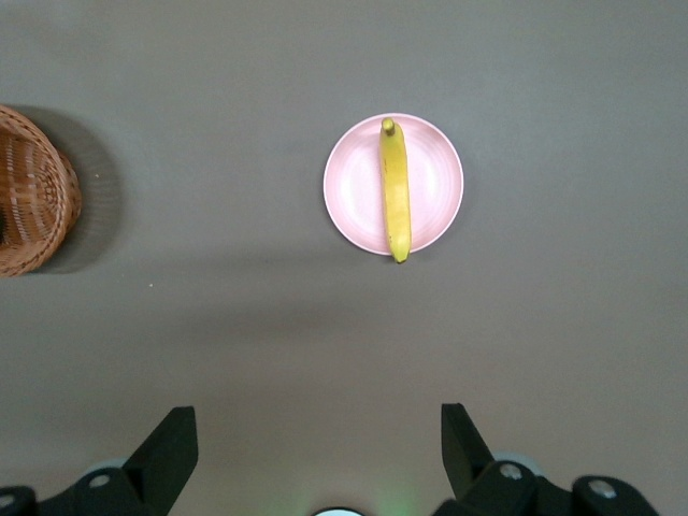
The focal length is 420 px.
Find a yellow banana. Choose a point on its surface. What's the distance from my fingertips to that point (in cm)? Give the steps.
Where the fingertips would meet: at (319, 411), depth ≈ 16.4 cm
Yellow banana: at (392, 145), depth ≈ 53.9 cm
Forward = object depth - fingertip depth = 53.9 - 16.4 = 37.5 cm
Right of the fingertips ≈ 7.1 cm
Down from the fingertips ≈ -20.8 cm
Distance = √(forward² + right² + down²) = √(37.5² + 7.1² + (-20.8)²) = 43.5 cm
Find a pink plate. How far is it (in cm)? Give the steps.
Location: (352, 182)
Edges: (323, 191), (461, 174)
Size in the image = √((461 - 323)² + (191 - 174)²) = 139 px
Actual size ≈ 19.4 cm
Distance = focal length · actual size / size in the image = 420 · 19.4 / 139 = 58.6 cm
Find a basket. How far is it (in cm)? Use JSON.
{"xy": [39, 185], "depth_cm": 61.7}
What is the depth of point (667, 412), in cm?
64.4
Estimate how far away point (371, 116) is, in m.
0.592
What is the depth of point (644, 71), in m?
0.561
